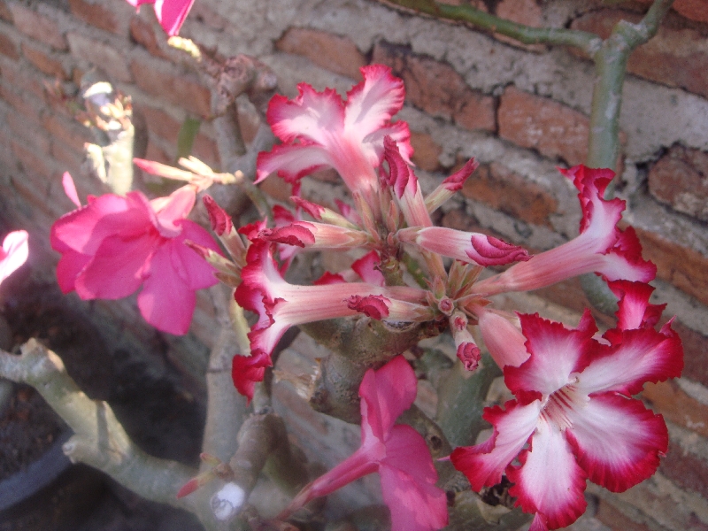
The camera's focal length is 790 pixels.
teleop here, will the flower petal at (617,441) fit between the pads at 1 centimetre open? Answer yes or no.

No

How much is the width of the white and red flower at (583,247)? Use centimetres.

The white and red flower at (583,247) has a width of 5.6 centimetres.

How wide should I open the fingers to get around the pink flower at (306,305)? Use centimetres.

The span of the pink flower at (306,305) from edge to edge is 5.1 centimetres.

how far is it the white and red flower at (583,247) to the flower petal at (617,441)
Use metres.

The distance from the white and red flower at (583,247) to the flower petal at (617,441) is 0.069 metres.

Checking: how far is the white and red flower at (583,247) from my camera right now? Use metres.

The white and red flower at (583,247) is at a depth of 0.268 metres.

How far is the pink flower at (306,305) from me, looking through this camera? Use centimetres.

In this image, the depth of the pink flower at (306,305) is roughly 25.8 centimetres.

